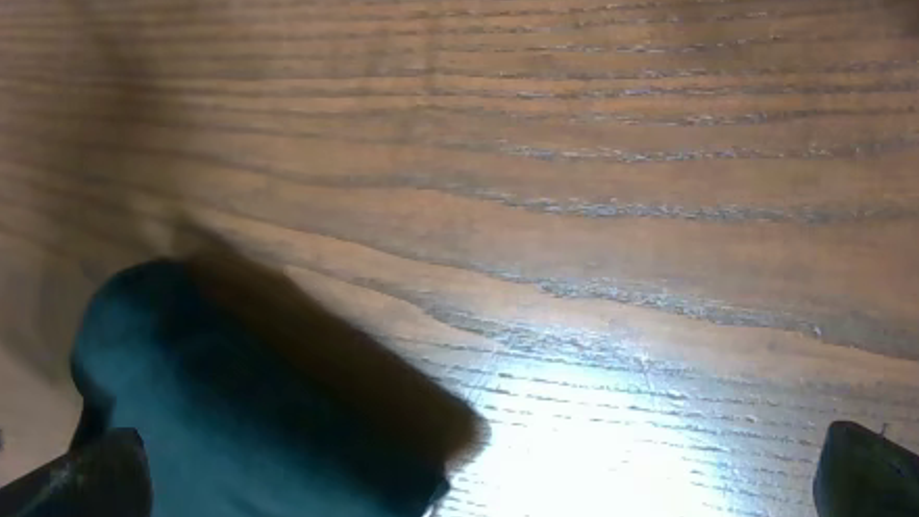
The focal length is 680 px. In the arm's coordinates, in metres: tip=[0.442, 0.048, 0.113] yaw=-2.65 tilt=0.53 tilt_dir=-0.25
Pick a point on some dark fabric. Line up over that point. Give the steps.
Dark fabric: pixel (296, 499)
Spot straight below the gripper: (636, 319)
Error right in the image ≈ -0.112 m
Error up in the image ≈ -0.071 m
Image right, in the arm's axes = (cos(yaw), sin(yaw)) = (cos(-2.65), sin(-2.65)) = (-0.882, -0.472)
Image up, in the arm's axes = (-sin(yaw), cos(yaw)) = (0.472, -0.882)
Move = error right * image right + error up * image up = -0.112 * (-0.882, -0.472) + (-0.071) * (0.472, -0.882) = (0.065, 0.115) m
Goal = tip + move = (0.442, 0.048) + (0.065, 0.115) = (0.507, 0.163) m
Length of the move = sqrt(0.065^2 + 0.115^2) = 0.132 m
Lined up already (within 0.02 m)? 0.132 >= 0.02, so no
